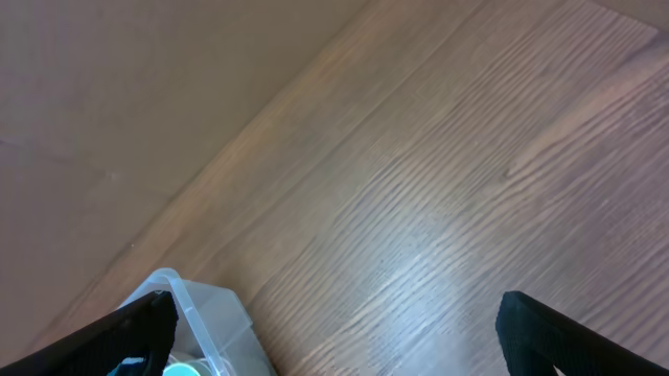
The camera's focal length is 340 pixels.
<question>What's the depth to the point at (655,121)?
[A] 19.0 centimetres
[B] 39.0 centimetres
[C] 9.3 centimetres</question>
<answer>B</answer>
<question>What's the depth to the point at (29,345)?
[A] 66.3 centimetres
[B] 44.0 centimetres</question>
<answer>A</answer>
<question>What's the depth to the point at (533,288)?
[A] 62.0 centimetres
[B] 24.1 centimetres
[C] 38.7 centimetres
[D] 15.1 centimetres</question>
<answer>C</answer>
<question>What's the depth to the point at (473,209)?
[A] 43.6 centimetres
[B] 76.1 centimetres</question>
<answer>A</answer>
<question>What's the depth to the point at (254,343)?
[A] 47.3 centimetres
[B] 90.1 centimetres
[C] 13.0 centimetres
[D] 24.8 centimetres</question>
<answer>A</answer>
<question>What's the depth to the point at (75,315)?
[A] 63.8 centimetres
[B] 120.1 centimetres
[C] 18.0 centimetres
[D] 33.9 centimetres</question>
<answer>A</answer>
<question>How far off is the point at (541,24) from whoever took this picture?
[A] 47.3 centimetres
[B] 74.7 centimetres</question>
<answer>A</answer>
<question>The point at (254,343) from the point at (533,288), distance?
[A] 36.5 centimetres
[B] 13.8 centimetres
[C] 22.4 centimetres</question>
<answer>A</answer>
